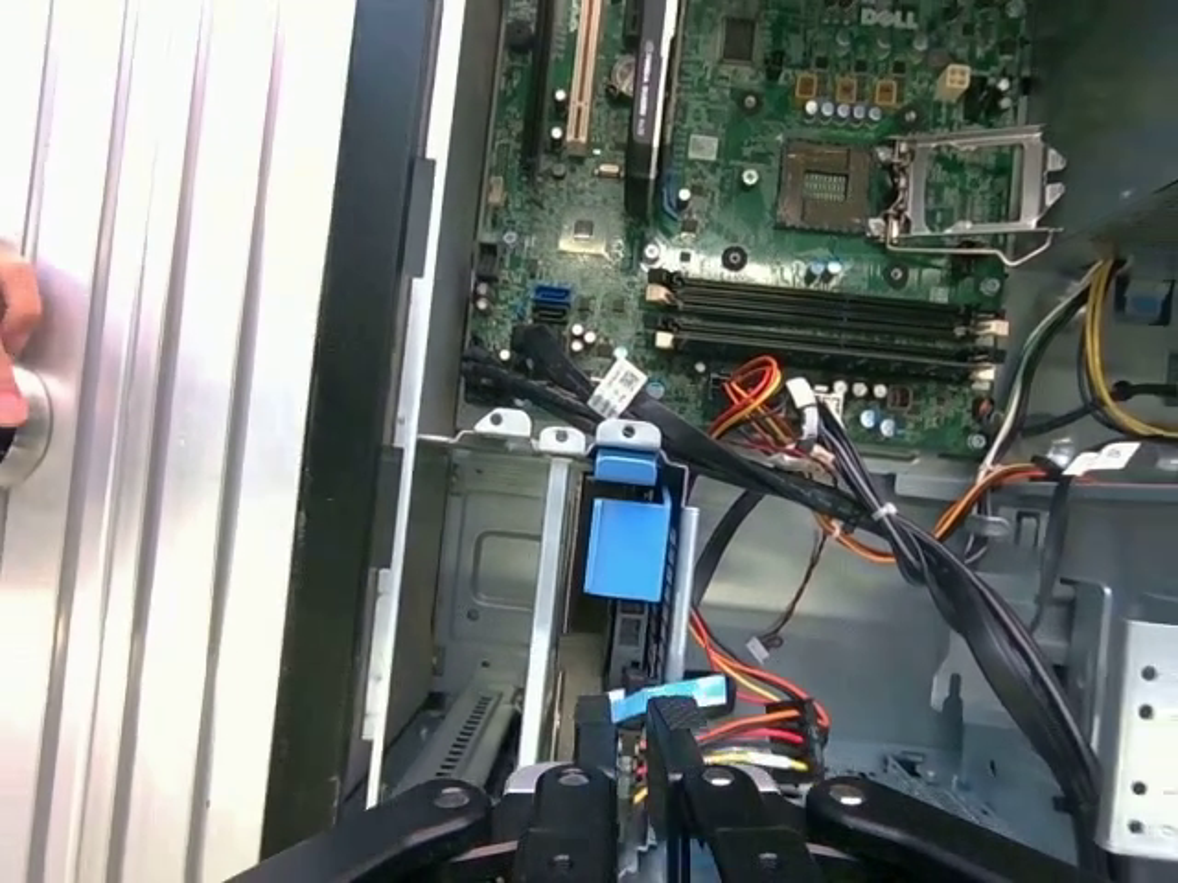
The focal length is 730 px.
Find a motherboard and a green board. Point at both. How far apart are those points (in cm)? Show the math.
Motherboard: at (729, 183), depth ≈ 34.2 cm
Green board: at (562, 229), depth ≈ 34.3 cm
Offset across the image ≈ 8.1 cm
Depth offset = 34.3 − 34.2 = 0.1 cm
Distance = √(offset across the image² + depth offset²) = √(8.1² + 0.1²) = 8.1 cm
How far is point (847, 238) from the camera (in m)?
0.338
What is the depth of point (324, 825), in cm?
18.2
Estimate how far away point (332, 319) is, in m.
0.184
